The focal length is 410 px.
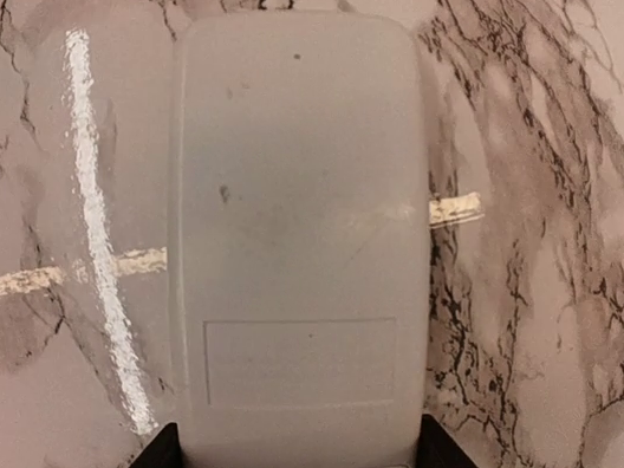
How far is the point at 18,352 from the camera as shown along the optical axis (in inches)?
3.60

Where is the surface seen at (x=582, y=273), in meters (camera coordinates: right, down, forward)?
(0.078, 0.011, 0.099)

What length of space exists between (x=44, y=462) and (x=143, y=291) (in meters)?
0.069

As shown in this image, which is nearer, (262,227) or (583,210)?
(262,227)

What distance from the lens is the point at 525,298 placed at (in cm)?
9.8

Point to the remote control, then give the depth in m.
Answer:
[299, 251], 0.076 m

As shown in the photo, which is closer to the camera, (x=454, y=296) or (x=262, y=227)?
(x=262, y=227)

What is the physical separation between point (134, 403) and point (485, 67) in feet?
0.422

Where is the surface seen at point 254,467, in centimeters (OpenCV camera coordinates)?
(-1.2, 4.9, 7.6)

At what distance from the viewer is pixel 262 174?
7.6 centimetres

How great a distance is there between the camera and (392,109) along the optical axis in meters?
0.078

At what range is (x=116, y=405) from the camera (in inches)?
3.67

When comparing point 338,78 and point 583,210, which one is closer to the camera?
point 338,78

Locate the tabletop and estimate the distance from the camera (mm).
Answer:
(27, 345), 92 mm

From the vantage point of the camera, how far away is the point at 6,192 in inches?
3.57

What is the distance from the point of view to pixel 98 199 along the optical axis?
92 mm

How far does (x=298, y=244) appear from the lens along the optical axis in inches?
3.00

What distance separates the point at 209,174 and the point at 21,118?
6.7 centimetres
